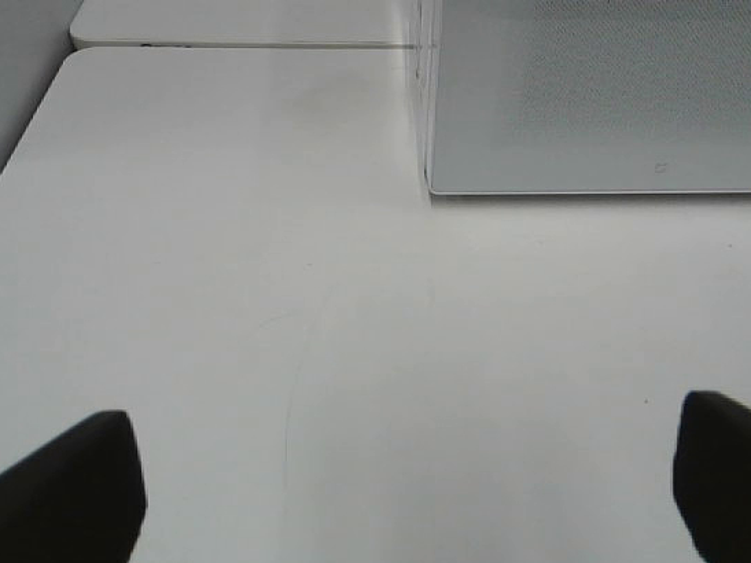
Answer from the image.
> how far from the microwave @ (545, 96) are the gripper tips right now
40.3 cm
